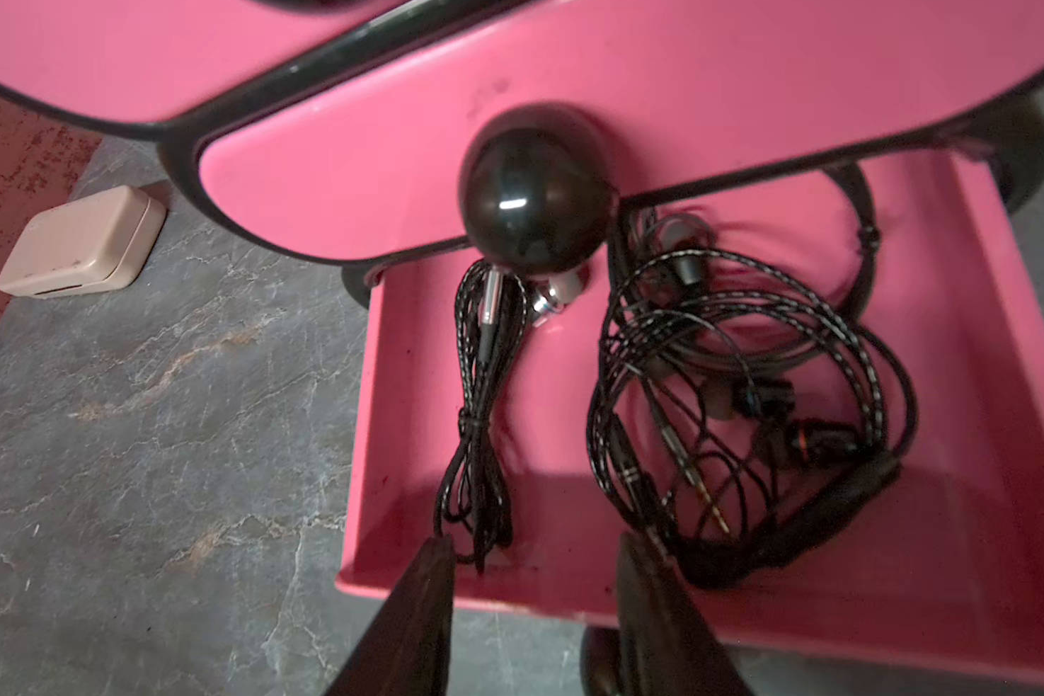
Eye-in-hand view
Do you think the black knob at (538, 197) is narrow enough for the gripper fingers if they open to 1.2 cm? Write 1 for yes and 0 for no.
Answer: 0
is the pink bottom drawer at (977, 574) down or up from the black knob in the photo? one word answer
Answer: down
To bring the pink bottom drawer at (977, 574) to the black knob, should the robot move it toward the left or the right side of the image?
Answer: left
